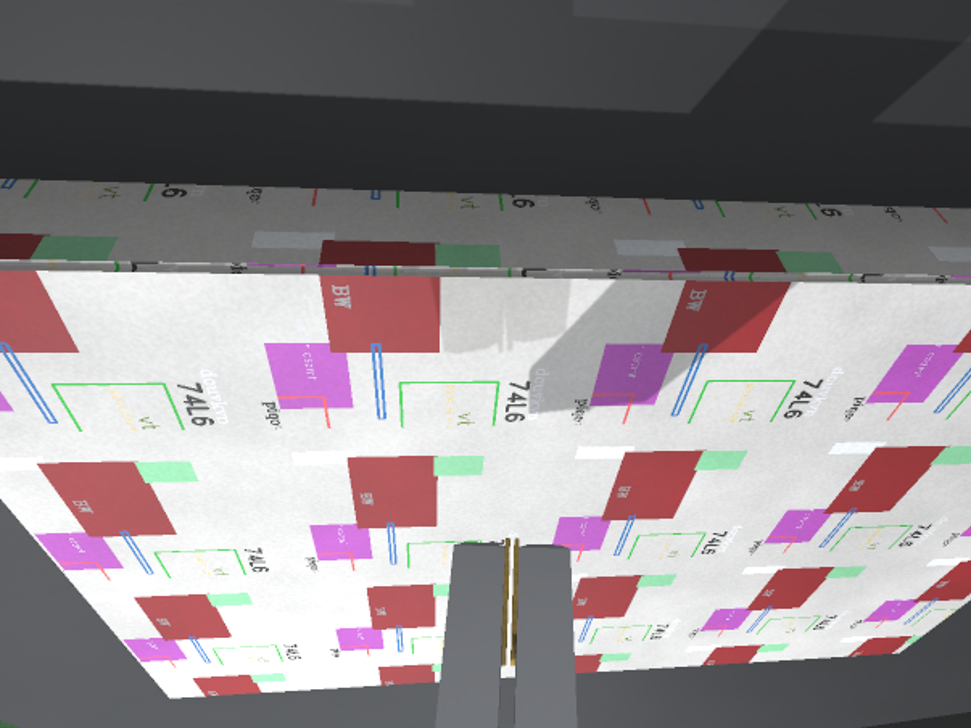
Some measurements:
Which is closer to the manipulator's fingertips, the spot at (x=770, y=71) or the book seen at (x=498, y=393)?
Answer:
book seen at (x=498, y=393)
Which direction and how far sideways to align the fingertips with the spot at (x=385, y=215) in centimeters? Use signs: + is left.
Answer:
+2.0
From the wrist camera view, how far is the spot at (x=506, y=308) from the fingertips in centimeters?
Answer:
4.2
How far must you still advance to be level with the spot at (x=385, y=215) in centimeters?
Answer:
3.1
